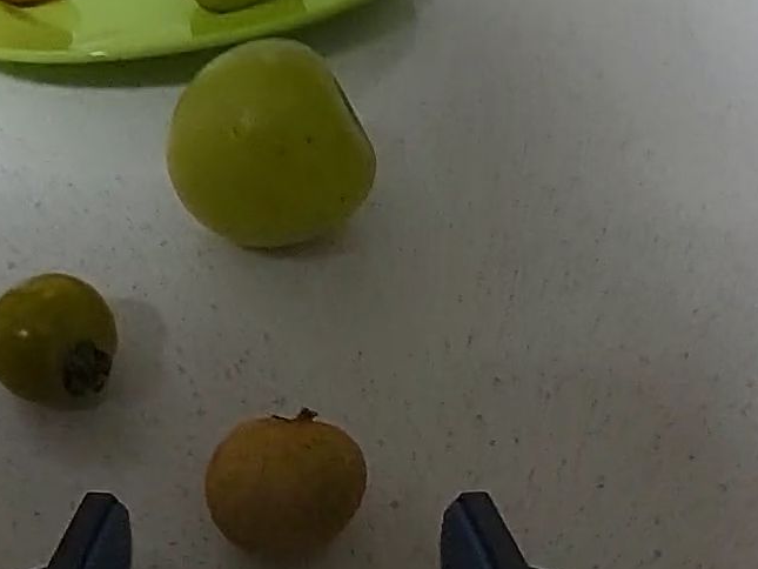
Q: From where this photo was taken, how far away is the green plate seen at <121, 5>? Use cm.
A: About 27.0cm from the camera.
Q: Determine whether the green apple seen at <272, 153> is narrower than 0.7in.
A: no
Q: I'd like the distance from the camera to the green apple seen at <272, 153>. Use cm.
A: Estimated at 15.1cm.
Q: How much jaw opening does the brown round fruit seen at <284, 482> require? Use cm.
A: 2.6cm or so.
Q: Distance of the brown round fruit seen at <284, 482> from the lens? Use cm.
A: It's roughly 11.8cm from the lens.
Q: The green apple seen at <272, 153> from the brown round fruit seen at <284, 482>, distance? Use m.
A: They're about 0.070m apart.
